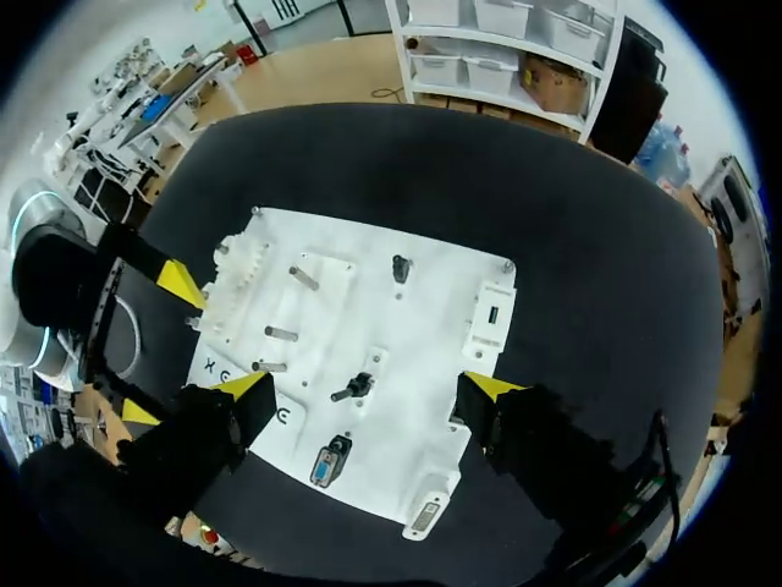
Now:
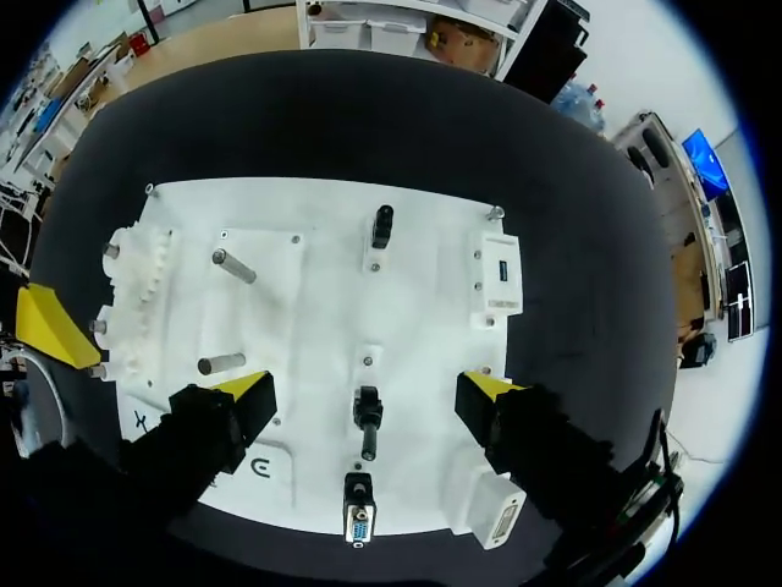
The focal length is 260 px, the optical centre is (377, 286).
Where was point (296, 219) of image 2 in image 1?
[355, 252]
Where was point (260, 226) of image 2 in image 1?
[330, 253]
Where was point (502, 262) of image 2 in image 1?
[495, 308]
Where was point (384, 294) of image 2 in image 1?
[401, 316]
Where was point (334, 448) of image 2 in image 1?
[335, 416]
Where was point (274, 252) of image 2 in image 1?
[333, 273]
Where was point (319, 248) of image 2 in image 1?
[365, 276]
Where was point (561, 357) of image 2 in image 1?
hidden
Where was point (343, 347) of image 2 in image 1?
[364, 346]
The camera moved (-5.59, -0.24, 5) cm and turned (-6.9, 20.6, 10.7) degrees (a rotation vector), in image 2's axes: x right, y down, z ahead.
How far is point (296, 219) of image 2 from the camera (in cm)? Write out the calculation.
Same point in image 1: (355, 252)
Lens distortion: small
Without the rotation = (355, 252) rotated by (6.9, -20.6, -10.7) degrees = (242, 229)
Shift in x = 242 − 296 = -54 px
Pixels from centre = 242 − 377 = -135 px
Depth = (focal length × move right − pixels from centre × move ahead) ÷ shift = (260 × (-5.59) − (-135) × 5) ÷ (-54) = (-1453.4 − (-675)) ÷ (-54) = -778.4 ÷ (-54) = 14.4 cm
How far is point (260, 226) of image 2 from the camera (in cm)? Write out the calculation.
Same point in image 1: (330, 253)
Lens distortion: too large to triangulate
Depth ≈ 14.9 cm
